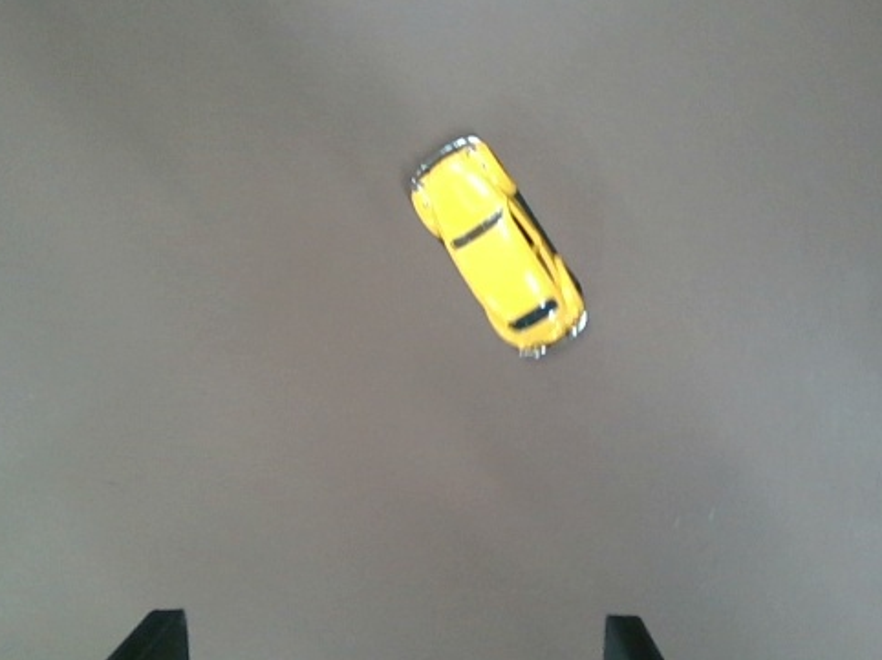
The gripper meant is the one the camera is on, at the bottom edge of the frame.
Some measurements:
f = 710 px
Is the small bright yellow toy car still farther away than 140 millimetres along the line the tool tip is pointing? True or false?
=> true
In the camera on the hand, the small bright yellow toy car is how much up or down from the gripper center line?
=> 121 millimetres up
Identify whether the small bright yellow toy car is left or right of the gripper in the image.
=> right
